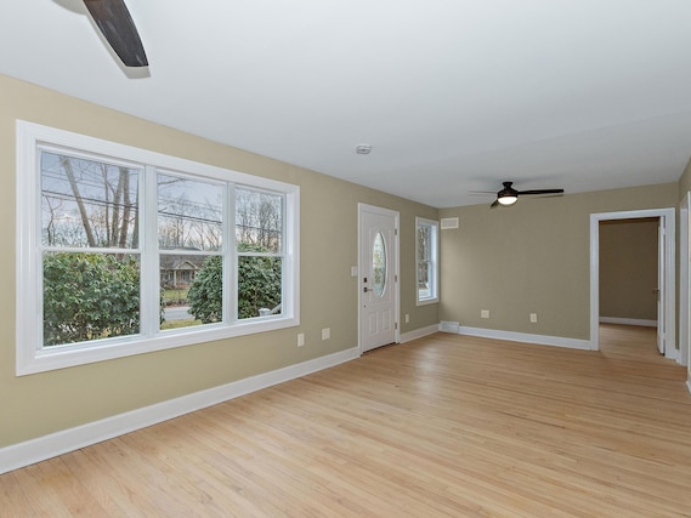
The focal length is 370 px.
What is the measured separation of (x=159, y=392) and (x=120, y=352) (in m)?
0.49

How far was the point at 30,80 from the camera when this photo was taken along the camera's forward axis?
7.72 feet

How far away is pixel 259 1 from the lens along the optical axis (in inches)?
65.3

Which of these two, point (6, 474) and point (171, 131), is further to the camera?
point (171, 131)

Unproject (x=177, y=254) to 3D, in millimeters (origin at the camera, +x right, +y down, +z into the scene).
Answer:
(-1486, -43, 3243)

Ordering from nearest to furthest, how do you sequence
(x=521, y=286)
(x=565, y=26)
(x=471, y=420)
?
(x=565, y=26), (x=471, y=420), (x=521, y=286)

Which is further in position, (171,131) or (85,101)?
(171,131)

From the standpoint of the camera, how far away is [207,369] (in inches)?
133

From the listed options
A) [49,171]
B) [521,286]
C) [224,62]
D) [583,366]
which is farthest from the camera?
[521,286]

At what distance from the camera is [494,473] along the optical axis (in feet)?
7.52

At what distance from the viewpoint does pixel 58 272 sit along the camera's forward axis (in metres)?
2.59

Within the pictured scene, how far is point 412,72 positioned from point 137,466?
3.02 meters

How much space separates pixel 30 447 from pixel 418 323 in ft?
17.5

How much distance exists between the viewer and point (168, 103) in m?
2.68

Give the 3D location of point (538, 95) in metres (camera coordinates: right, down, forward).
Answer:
(1.32, -1.13, 2.55)

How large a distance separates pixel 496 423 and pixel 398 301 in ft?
10.2

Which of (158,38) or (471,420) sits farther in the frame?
(471,420)

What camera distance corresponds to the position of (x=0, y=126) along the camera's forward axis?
2.27 meters

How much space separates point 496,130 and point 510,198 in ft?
6.23

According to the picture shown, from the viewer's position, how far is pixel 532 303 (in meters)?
6.14

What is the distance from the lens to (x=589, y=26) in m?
1.82

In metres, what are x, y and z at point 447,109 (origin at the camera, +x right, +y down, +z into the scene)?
(0.77, -1.13, 2.79)

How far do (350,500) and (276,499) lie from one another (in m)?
0.41
